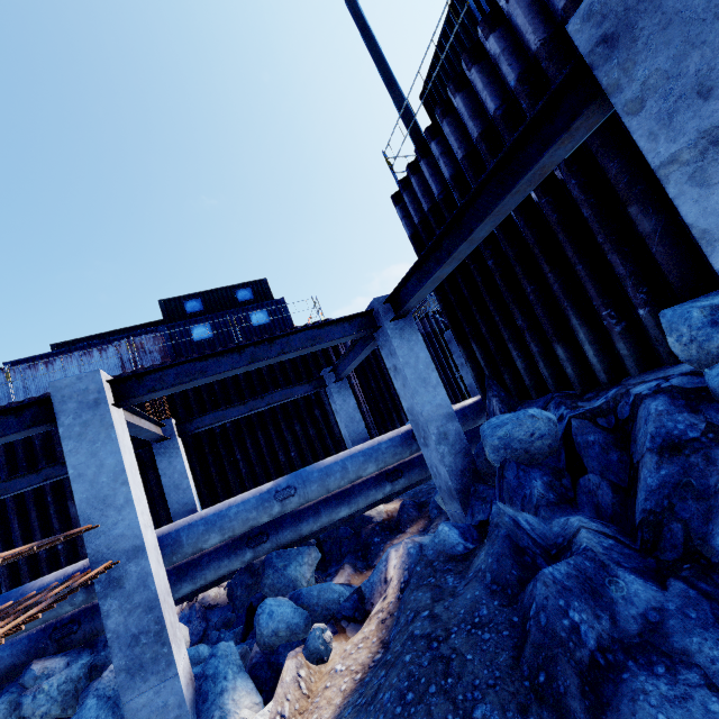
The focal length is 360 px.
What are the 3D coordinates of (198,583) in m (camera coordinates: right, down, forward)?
(-3.06, 4.26, 6.83)

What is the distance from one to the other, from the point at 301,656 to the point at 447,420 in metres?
3.97

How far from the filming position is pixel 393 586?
5113mm

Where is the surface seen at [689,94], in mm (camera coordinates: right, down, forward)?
(1944, -1560, 2119)

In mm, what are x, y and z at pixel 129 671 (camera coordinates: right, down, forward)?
(-2701, 3665, 4227)

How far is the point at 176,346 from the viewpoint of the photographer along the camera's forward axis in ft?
55.8

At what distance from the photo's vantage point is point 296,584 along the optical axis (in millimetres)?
7102

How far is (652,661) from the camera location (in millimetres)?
2174

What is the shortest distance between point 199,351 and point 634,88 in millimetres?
17732

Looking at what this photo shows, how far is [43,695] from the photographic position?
5457 millimetres

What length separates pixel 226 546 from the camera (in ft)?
23.3

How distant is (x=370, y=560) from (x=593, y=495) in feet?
18.2

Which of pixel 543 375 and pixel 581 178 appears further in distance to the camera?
pixel 543 375

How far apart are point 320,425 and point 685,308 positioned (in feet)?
42.6

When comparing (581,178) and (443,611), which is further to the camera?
(581,178)

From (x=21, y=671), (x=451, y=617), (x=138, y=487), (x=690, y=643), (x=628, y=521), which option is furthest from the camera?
(x=21, y=671)

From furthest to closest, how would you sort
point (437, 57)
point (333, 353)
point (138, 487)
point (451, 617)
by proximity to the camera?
point (333, 353)
point (437, 57)
point (138, 487)
point (451, 617)

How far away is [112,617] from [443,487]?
16.2ft

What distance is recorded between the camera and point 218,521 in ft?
21.8

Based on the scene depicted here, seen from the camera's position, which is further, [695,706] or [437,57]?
[437,57]

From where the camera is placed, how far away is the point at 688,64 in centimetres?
209

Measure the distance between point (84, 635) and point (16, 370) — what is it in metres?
13.7

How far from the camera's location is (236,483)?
13.9 m
